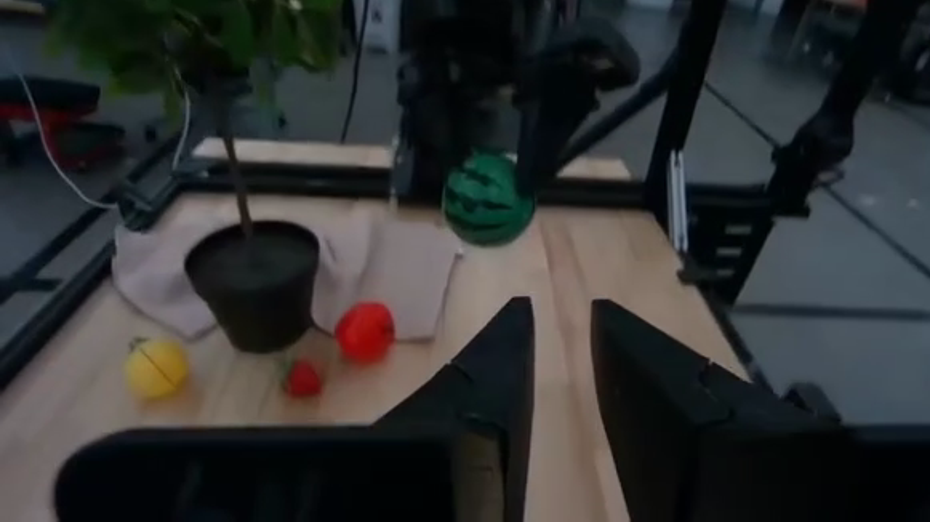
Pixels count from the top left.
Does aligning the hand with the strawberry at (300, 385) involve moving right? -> No
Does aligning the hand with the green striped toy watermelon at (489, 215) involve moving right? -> No
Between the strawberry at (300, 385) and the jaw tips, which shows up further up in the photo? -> The jaw tips are further up in the photo.
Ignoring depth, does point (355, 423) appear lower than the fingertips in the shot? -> Yes.
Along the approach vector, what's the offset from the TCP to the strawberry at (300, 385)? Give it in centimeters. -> 30.8 centimeters forward.
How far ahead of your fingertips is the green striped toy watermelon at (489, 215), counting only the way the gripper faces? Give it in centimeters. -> 21.3 centimeters more.
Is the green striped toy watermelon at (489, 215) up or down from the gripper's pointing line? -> Shift down.
